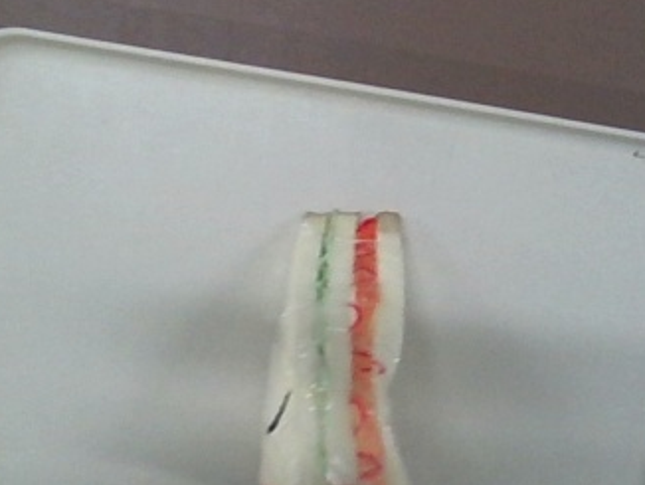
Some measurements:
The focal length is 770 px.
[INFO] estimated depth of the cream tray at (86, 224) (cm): 36
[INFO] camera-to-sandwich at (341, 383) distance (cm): 30
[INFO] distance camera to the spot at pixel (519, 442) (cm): 38
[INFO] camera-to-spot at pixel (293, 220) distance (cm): 37
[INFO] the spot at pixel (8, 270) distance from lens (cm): 36
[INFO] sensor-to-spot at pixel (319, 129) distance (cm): 37
